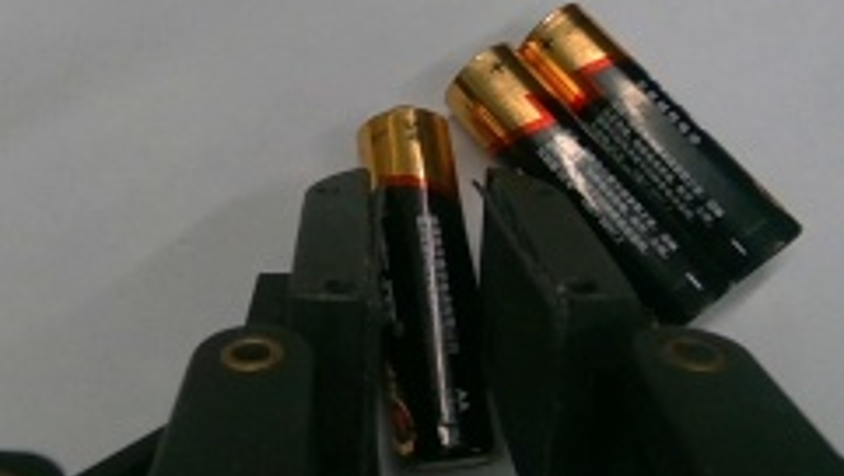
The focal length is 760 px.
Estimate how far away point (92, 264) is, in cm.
11.2
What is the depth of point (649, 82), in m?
0.120
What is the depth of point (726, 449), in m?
0.057
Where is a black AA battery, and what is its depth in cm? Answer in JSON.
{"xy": [677, 166], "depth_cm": 11.4}
